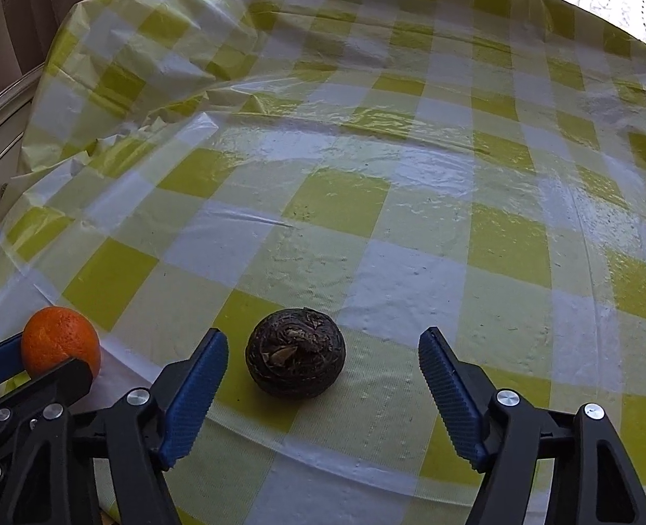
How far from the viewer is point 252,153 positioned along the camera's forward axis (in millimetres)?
240

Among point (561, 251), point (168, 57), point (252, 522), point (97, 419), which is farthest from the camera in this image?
point (168, 57)

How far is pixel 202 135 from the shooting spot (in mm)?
264

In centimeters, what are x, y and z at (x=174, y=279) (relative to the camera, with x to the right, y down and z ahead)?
(-8.5, 1.0, 16.9)

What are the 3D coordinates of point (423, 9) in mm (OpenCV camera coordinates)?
(146, -366, 341)

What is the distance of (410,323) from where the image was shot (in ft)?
0.482

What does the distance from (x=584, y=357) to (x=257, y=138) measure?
0.283 metres

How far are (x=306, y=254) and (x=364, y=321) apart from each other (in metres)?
0.050

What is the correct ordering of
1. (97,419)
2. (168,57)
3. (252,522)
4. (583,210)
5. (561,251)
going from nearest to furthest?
(97,419), (252,522), (561,251), (583,210), (168,57)

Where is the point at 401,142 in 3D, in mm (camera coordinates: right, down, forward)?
(64, -96, 240)

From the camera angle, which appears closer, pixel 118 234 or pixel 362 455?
pixel 362 455

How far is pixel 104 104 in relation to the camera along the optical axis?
279 millimetres

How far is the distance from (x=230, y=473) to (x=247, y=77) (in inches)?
16.22

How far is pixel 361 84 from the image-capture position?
0.323 meters

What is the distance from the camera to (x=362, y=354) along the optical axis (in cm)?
13.9

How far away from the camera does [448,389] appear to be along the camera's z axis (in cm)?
8.5

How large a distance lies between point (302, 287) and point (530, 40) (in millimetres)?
474

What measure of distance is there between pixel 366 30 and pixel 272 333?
426 millimetres

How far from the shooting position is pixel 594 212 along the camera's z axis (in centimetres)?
18.7

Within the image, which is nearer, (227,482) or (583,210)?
(227,482)

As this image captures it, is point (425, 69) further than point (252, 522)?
Yes

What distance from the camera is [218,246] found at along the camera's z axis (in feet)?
0.598

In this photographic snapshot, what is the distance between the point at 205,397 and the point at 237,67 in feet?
1.362
